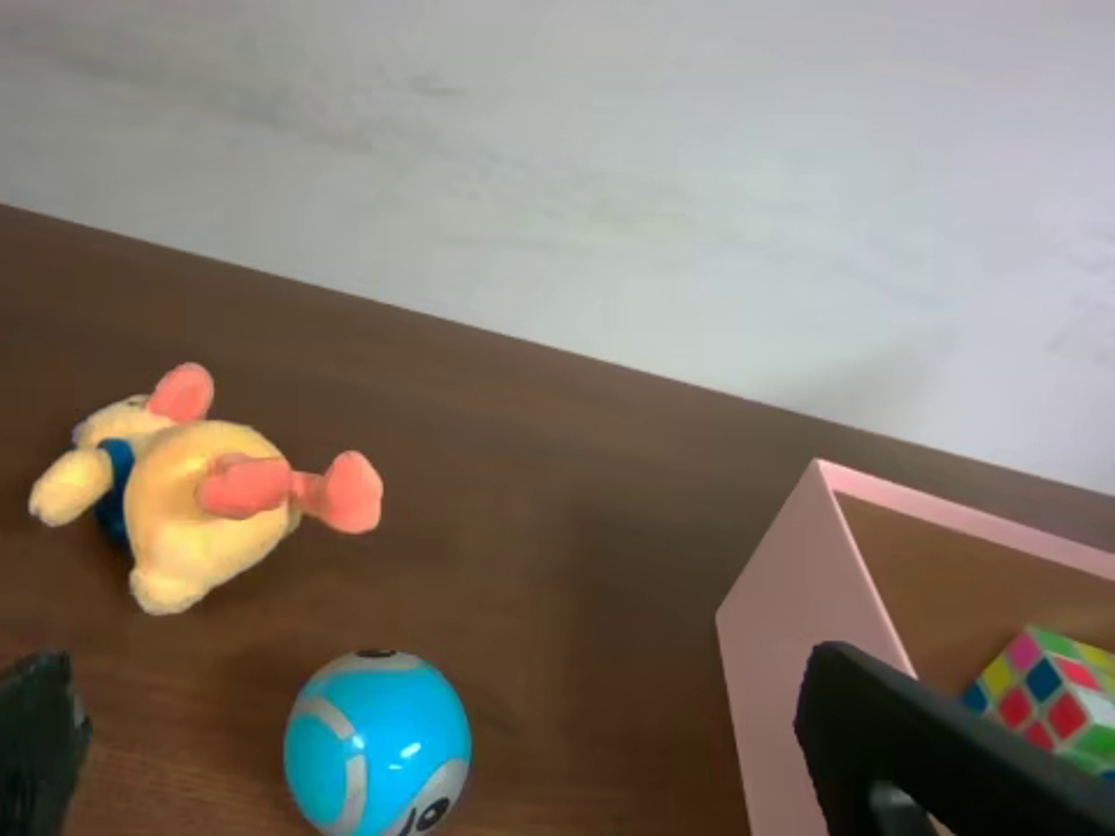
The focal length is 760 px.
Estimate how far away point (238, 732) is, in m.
0.263
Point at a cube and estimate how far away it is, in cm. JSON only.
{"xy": [1078, 697], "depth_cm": 31.0}
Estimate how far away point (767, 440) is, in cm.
58.0
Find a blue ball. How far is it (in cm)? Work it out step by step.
Pixel: (377, 728)
Edge pixels: (284, 743), (470, 743)
Size in pixels = 470 - 284 = 186 px
Physical size ≈ 5.6 cm
Depth = focal length * physical size / size in pixels = 760 * 5.6 / 186 = 22.9 cm
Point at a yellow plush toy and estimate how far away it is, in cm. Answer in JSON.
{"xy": [191, 486], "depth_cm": 27.6}
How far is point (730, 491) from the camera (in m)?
0.499
